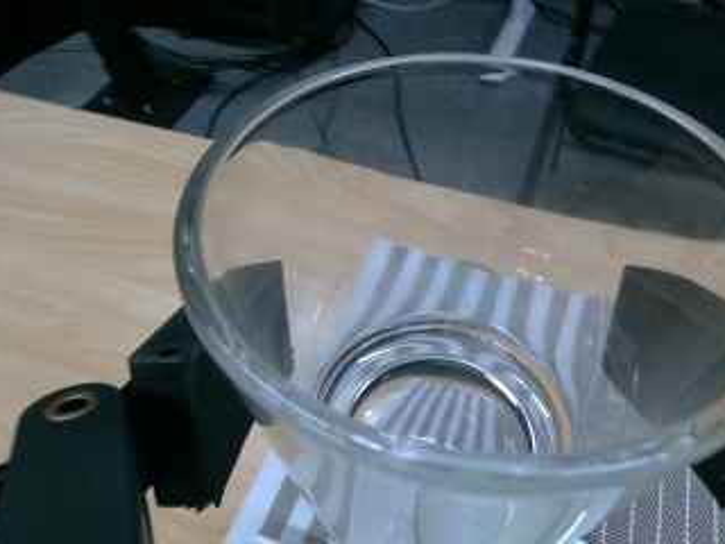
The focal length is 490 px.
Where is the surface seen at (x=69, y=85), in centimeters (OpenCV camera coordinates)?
(-85.2, -54.7, 149.4)

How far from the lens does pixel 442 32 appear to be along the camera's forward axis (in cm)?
156.2

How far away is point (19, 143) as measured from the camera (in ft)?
1.481

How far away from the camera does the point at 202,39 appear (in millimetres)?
1431

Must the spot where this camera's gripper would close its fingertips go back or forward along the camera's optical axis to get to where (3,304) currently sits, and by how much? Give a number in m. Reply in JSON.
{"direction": "forward", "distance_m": 0.239}

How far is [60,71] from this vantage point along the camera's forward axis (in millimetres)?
1536

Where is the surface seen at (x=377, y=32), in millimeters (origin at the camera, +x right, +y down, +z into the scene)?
(51, -775, 1590)

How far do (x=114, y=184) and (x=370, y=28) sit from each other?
1423mm

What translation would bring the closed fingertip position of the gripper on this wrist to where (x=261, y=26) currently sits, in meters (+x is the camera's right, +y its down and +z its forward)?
(-0.282, -0.661, 1.215)

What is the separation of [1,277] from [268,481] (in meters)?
0.252

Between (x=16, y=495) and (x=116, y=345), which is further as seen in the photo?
(x=116, y=345)

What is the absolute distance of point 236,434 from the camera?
0.270ft

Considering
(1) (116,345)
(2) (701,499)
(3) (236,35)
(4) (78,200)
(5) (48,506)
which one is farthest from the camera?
(3) (236,35)

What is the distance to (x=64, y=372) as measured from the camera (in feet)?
1.033

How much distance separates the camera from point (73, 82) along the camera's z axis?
1497mm

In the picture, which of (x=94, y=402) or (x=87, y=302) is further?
(x=87, y=302)

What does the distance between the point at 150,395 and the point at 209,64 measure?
61.45 inches

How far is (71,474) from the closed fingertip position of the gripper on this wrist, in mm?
76

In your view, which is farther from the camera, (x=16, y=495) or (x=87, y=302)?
(x=87, y=302)

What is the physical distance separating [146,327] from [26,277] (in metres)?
0.107

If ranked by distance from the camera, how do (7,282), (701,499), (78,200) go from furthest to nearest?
1. (78,200)
2. (7,282)
3. (701,499)

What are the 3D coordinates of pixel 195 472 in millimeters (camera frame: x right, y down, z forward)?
(-24, 29, 73)

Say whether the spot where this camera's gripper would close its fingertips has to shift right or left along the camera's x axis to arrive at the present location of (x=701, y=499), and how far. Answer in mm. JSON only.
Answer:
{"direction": "right", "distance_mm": 154}

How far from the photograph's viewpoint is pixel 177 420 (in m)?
0.070

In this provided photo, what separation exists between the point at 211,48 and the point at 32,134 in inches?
45.35

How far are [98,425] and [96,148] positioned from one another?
442 millimetres

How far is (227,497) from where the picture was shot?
0.262 meters
